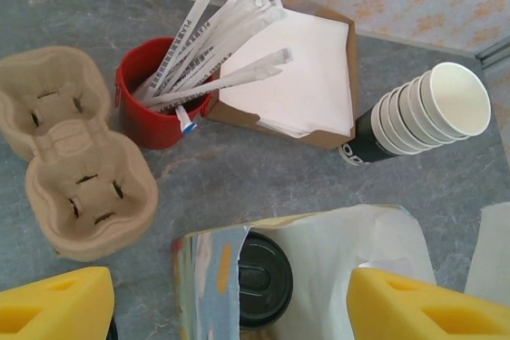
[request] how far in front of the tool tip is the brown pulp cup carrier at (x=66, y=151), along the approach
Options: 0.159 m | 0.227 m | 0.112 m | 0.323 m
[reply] 0.227 m
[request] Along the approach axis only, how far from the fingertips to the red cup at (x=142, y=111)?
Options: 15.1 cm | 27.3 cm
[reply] 27.3 cm
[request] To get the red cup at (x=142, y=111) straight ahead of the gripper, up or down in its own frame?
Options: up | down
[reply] down
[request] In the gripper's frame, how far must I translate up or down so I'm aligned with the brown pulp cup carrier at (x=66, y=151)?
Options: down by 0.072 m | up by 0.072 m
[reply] down by 0.072 m
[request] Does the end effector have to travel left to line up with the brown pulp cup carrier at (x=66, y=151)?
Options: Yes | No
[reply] Yes
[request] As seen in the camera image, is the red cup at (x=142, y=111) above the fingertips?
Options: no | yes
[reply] yes
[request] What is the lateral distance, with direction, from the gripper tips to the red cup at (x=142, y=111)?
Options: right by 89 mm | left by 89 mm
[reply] left by 89 mm
